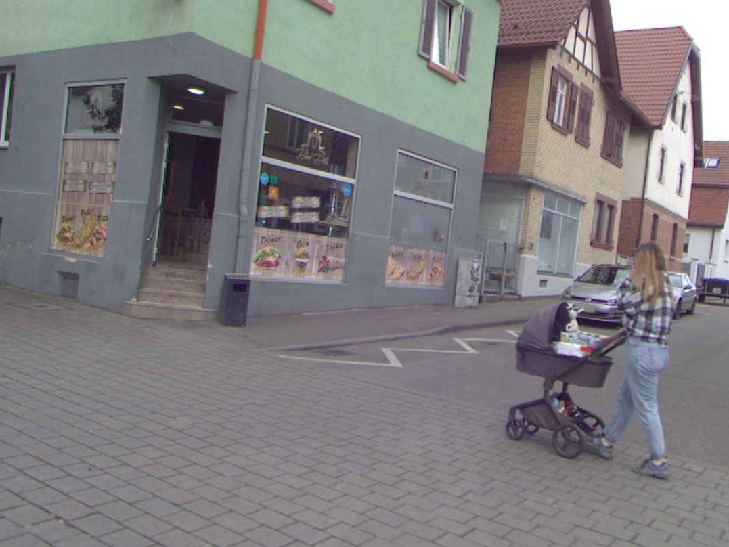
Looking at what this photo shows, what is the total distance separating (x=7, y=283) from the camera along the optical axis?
12.6m

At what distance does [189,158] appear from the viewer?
14487 millimetres

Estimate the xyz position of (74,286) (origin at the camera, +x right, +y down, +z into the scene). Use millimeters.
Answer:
(-4539, 200, 11430)

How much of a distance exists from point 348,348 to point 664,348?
5842 millimetres

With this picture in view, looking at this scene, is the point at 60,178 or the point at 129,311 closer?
the point at 129,311

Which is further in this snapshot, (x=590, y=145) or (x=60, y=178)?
(x=590, y=145)

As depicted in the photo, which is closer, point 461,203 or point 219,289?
point 219,289

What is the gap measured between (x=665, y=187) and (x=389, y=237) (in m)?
21.2

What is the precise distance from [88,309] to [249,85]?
13.4 feet

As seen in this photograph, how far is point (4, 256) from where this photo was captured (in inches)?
501

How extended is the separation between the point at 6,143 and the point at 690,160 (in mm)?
31175

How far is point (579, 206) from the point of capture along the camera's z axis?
21944mm

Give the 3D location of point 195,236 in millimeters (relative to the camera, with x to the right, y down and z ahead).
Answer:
(-3509, -762, 14818)

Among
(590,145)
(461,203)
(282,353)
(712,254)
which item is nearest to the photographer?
(282,353)

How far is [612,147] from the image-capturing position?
2315cm

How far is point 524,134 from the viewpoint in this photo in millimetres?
19059

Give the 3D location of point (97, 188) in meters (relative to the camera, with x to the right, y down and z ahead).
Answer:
(-4.16, -1.30, 11.30)

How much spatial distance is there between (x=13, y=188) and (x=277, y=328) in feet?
19.1

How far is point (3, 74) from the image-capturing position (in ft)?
45.0

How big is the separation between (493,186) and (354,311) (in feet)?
27.4

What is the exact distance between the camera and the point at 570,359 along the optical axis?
17.2 ft

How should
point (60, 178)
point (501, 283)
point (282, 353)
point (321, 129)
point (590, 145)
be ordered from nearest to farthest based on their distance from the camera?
1. point (282, 353)
2. point (60, 178)
3. point (321, 129)
4. point (501, 283)
5. point (590, 145)

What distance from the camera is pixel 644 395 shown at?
4859mm
